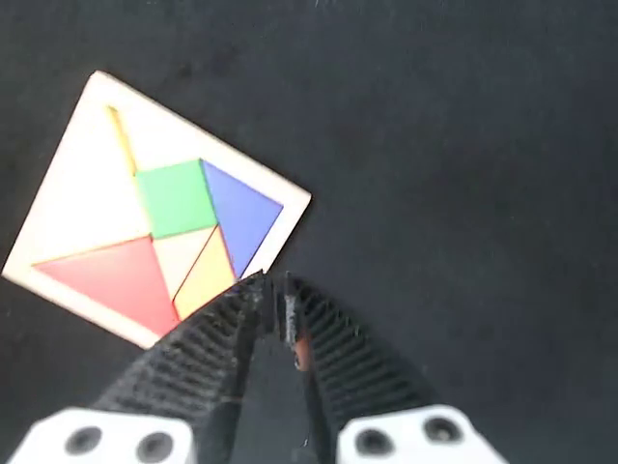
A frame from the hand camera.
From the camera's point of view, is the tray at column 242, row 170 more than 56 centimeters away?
No
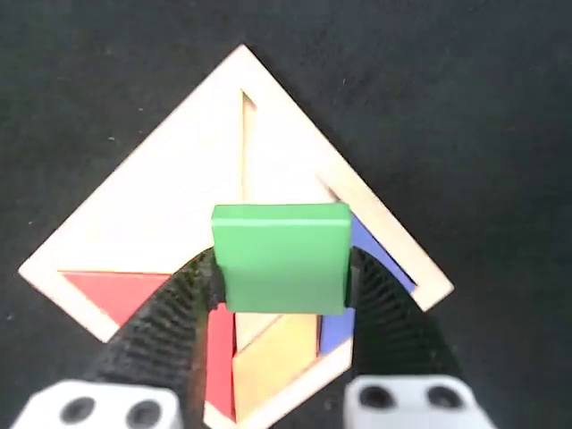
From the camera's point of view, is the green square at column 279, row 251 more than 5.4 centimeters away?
Yes
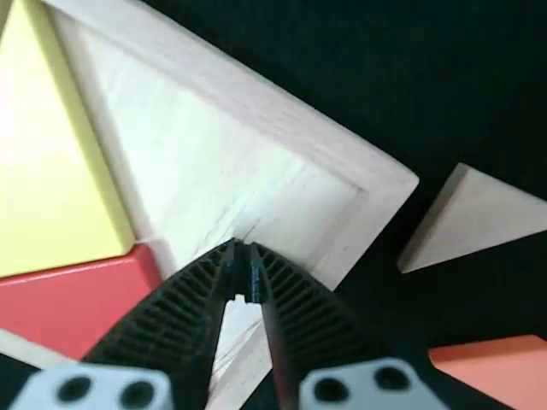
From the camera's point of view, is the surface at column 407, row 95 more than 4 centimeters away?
Yes
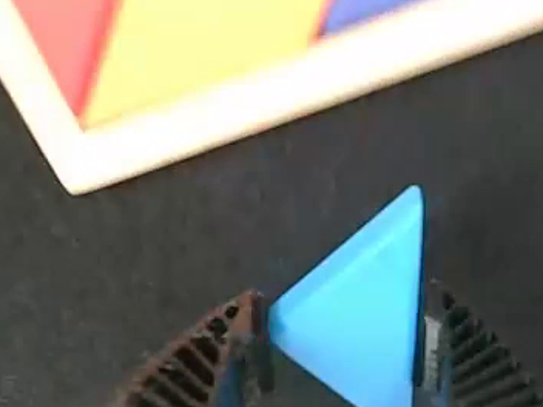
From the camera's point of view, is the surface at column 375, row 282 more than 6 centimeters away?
Yes
